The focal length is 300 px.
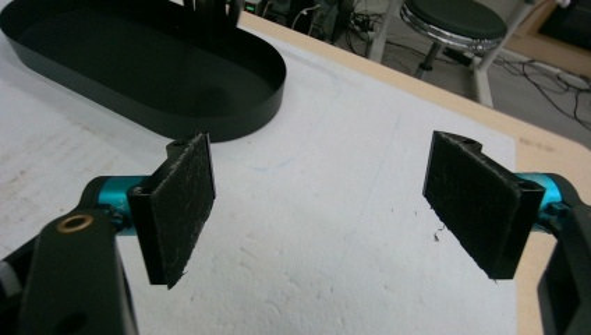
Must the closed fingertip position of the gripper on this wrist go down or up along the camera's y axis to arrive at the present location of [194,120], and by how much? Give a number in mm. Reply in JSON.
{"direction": "up", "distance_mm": 44}

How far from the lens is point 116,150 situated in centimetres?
24.4

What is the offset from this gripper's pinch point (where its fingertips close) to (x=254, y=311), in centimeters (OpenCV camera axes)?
(-3.3, 8.1, 7.0)

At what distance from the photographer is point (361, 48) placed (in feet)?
5.719

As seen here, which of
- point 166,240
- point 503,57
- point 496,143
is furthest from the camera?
point 503,57

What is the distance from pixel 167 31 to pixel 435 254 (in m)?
0.373

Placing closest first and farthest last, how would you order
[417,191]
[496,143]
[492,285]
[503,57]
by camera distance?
[492,285]
[417,191]
[496,143]
[503,57]

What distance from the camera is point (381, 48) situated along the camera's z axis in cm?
165.6

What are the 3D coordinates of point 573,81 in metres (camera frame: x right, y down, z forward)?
(1.741, -0.533, 1.883)

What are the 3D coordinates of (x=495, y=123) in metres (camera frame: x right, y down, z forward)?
(0.239, -0.052, 0.359)

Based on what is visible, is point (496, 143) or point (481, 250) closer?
point (481, 250)

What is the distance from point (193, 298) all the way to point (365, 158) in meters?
0.182

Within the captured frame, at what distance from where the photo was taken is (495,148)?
12.48 inches

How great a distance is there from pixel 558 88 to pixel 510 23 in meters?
0.654

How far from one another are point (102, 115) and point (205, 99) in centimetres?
9.0

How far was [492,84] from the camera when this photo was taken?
1711mm

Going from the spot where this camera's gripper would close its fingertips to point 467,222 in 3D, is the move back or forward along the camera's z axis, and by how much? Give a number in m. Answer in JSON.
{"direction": "back", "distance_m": 0.022}

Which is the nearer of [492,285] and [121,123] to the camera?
[492,285]

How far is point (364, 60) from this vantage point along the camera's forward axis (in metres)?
0.417

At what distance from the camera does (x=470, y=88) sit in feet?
5.388

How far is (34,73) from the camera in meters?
0.288

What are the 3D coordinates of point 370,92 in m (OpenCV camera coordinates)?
(0.086, -0.085, 0.347)

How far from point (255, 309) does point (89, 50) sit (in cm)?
31.8

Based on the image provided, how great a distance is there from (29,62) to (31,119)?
0.069 meters

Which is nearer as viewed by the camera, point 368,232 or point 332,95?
point 368,232

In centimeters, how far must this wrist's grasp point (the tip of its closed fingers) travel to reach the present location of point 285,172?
14.4

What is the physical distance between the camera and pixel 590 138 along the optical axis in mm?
1498
